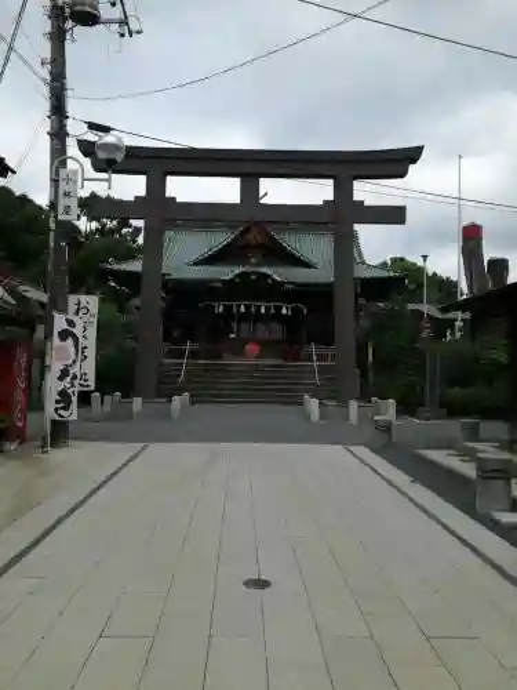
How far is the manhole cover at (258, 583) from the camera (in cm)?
545.3
